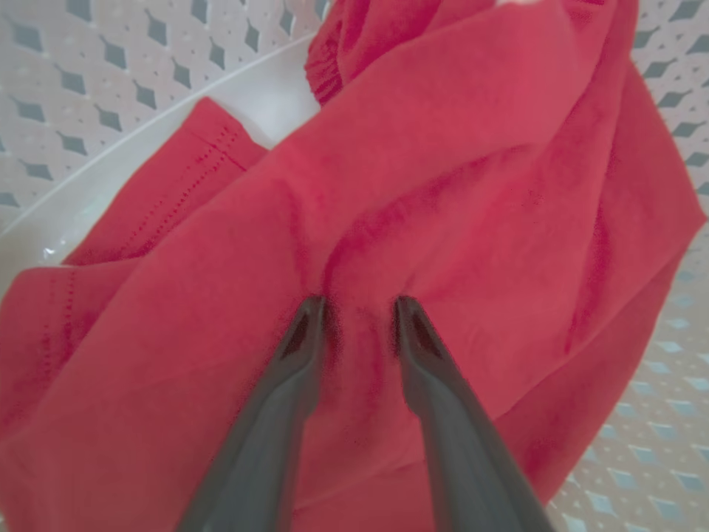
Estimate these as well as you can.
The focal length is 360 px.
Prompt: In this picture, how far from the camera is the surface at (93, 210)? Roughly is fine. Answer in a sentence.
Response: The range from the camera to the surface at (93, 210) is 5 inches.

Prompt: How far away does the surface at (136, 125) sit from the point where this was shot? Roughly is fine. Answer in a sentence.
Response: The camera sees the surface at (136, 125) at a depth of 5 inches.

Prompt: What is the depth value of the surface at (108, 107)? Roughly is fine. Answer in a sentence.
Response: The distance between the lens and the surface at (108, 107) is 4 inches.

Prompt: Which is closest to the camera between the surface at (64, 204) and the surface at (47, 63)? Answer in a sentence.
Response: In this photo, of the surface at (64, 204) and the surface at (47, 63), the one closer to the camera is the surface at (47, 63).

